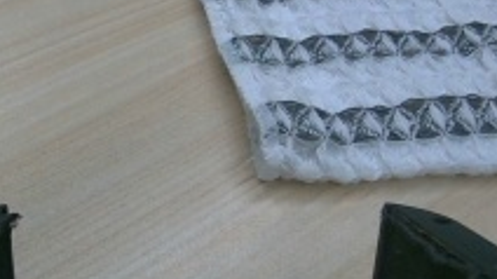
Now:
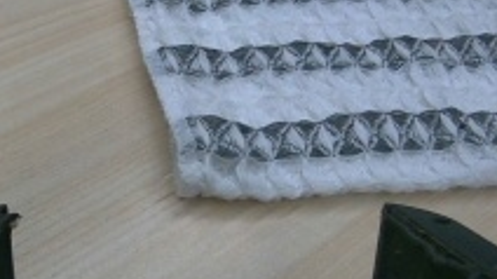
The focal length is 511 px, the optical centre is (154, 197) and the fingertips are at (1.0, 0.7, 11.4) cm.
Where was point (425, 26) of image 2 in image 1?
[494, 12]
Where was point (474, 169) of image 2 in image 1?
out of view
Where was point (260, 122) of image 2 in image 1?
[335, 107]
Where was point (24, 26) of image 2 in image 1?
[99, 20]
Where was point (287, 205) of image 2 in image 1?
[365, 187]
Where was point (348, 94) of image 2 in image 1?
[421, 80]
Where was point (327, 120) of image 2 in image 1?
[401, 105]
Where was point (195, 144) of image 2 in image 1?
[277, 127]
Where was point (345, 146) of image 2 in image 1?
[422, 130]
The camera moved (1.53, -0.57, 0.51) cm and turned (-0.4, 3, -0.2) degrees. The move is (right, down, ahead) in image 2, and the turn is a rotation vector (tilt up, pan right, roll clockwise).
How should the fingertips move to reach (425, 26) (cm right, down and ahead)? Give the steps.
Same point in image 1: (494, 12)
Lens distortion: small
Without the rotation = (494, 12) rotated by (0.4, -3, 0.2) degrees = (458, 15)
Parallax in x = 458 - 425 = 33 px
Pixels from centre = 458 - 154 = 304 px
Depth = (focal length * move right - pixels from centre * move ahead) / parallax = (511 * 1.53 - 304 * 0.51) / 33 = (781.83 - 155.04) / 33 = 626.79 / 33 = 19.0 cm
Right of the camera = (x - centre x) * depth / focal length = (425 - 154) * 19.0 / 511 = 10.1 cm
Down from the camera = (y - centre y) * depth / focal length = (26 - 197) * 19.0 / 511 = -6.4 cm
From the fingertips = (right, down, depth) - fingertips = (10.1, -6.4, 19.0) - (1.0, 0.7, 11.4) = (9.1, -7.1, 7.6) cm
Is that point where the fingertips would close? no
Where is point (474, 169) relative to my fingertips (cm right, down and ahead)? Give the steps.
Same point in image 1: out of view, so can't triangulate
Depth by eye ~ 15.1 cm
Right of the camera = (x - centre x) * depth / focal length = (474 - 154) * 15.1 / 511 = 9.5 cm
Down from the camera = (y - centre y) * depth / focal length = (169 - 197) * 15.1 / 511 = -0.8 cm
From the fingertips = (right, down, depth) - fingertips = (9.5, -0.8, 15.1) - (1.0, 0.7, 11.4) = (8.5, -1.5, 3.7) cm
Is that point where the fingertips would close? no
